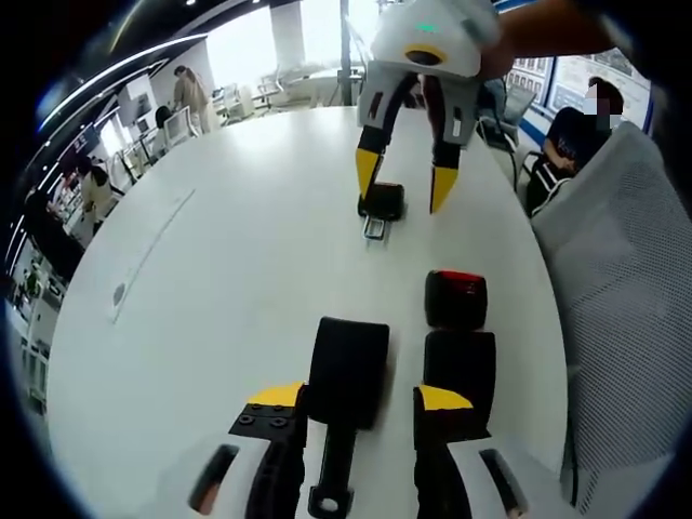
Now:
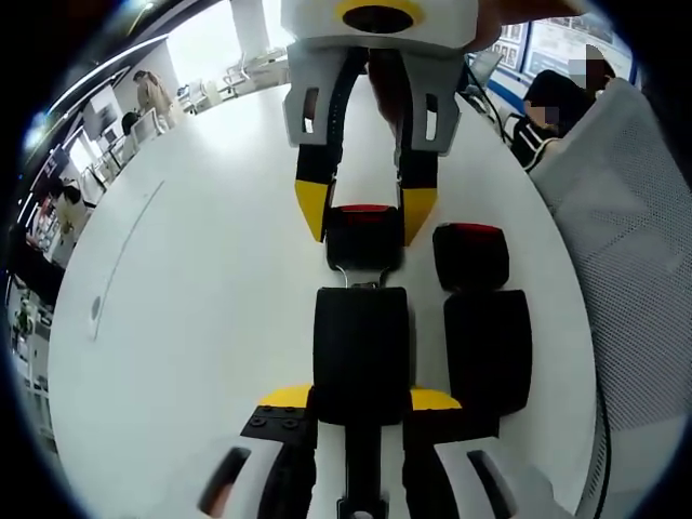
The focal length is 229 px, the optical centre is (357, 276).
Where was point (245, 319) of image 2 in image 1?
[263, 326]
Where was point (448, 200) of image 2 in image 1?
[448, 245]
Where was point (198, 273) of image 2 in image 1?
[225, 280]
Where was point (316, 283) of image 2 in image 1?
[325, 306]
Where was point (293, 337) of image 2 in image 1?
[300, 346]
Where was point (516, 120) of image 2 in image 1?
[535, 158]
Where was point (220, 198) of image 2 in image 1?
[250, 215]
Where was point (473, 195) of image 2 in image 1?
[472, 241]
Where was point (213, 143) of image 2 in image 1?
[246, 157]
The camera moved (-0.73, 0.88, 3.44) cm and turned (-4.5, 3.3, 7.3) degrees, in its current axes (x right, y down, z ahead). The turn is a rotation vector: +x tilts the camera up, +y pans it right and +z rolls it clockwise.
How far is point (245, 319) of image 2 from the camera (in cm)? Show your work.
In image 1: (263, 326)
Lens distortion: too large to triangulate
Estimated depth ≈ 14.4 cm
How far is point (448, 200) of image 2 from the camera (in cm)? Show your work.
In image 1: (448, 245)
Lens distortion: too large to triangulate
Estimated depth ≈ 18.6 cm
